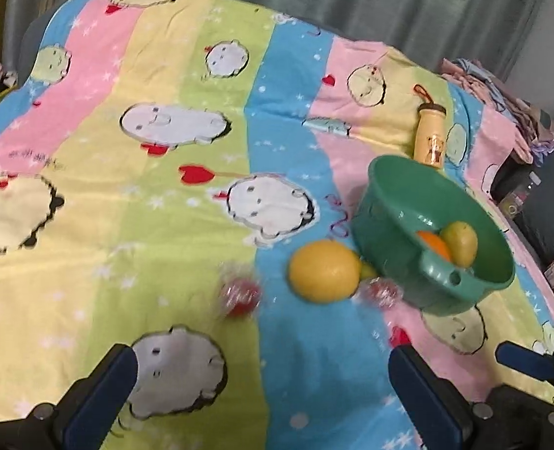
**Along the viewing direction, how far away is the yellow citrus located at (x=325, y=271)? (Unit: centimeters) No need to be exact. Tell me briefly.**
About 22 centimetres from the camera.

**Which of the surface at (x=91, y=48) and the green bowl located at (x=393, y=233) is at the greater distance from the camera? Tell me briefly.**
I think the surface at (x=91, y=48).

**Which would the camera see as farther away: the surface at (x=120, y=151) or the surface at (x=257, y=383)? Tell me briefly.**
It's the surface at (x=120, y=151).

